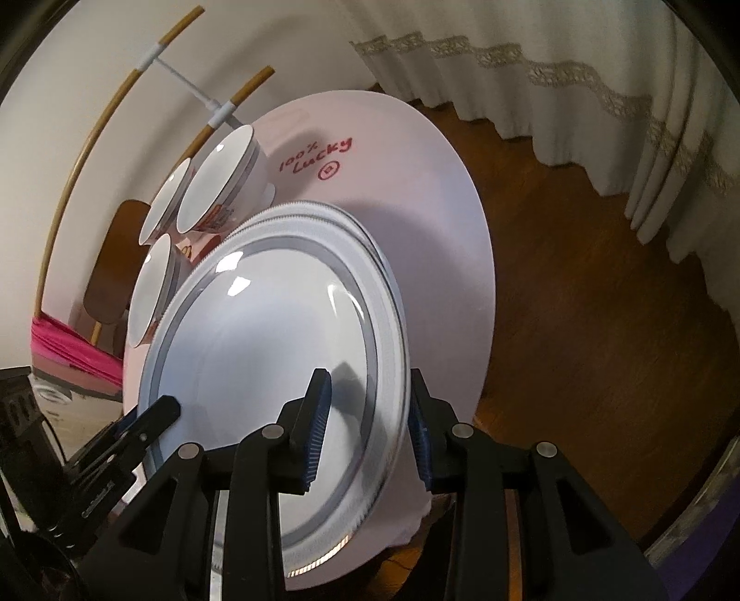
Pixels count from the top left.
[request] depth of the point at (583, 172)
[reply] approx. 68.0 centimetres
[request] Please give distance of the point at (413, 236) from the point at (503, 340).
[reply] approx. 68.8 centimetres
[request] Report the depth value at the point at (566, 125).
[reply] approx. 56.0 centimetres
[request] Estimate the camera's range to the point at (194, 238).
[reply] approx. 31.6 centimetres
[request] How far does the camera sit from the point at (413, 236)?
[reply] approx. 15.8 centimetres
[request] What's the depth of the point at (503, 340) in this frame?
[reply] approx. 72.6 centimetres
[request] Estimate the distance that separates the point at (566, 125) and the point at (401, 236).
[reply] approx. 86.6 centimetres
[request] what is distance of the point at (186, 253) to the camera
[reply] approx. 32.7 centimetres
